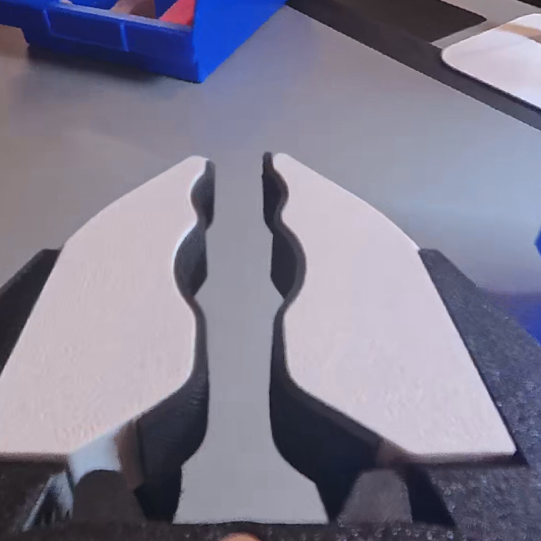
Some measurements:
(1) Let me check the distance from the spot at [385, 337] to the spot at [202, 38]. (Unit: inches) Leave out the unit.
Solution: 14.0
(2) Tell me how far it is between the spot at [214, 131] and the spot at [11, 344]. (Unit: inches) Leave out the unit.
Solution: 12.3
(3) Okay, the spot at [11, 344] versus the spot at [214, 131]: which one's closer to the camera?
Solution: spot at [11, 344]
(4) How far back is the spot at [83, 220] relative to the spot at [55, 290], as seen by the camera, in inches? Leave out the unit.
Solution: 8.7
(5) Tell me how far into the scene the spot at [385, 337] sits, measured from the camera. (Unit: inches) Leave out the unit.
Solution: 3.2
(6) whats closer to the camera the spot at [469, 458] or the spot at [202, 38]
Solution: spot at [469, 458]
